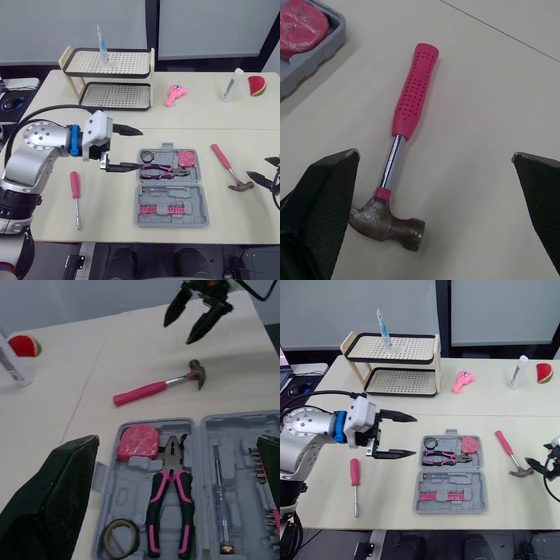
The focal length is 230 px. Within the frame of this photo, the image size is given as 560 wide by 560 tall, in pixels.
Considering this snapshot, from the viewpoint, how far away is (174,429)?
34.2 centimetres

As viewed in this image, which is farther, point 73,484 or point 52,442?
point 52,442

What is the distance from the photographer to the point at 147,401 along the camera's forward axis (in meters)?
0.419

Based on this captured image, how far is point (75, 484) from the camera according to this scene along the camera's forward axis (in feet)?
0.244

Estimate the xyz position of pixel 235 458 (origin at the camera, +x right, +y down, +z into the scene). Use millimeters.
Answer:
(123, 50, 283)

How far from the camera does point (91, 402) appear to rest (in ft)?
1.507

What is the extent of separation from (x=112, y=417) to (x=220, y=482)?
22.0 cm

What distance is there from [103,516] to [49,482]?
0.228 meters

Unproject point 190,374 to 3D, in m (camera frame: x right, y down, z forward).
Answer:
(0.095, -0.083, 0.416)

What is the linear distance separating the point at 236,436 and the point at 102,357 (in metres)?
0.386

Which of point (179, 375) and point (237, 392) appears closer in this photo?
point (237, 392)

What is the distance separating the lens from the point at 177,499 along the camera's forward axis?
27.3 cm

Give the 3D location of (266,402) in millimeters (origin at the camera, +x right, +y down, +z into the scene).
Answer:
(200, -28, 344)

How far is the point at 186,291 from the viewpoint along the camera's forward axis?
36.3cm

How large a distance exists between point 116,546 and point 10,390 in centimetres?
47.7

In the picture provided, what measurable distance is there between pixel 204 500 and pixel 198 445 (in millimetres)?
76

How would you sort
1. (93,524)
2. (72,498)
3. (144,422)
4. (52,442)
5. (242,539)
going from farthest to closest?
(52,442), (144,422), (93,524), (242,539), (72,498)

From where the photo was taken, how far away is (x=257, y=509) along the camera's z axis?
240 mm

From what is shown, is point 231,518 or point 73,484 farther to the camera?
point 231,518

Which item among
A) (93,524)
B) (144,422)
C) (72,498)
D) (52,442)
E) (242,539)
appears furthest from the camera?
(52,442)

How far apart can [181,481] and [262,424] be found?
0.144 m

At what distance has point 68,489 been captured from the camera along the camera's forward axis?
0.227 ft

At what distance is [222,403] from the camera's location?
36.6 centimetres
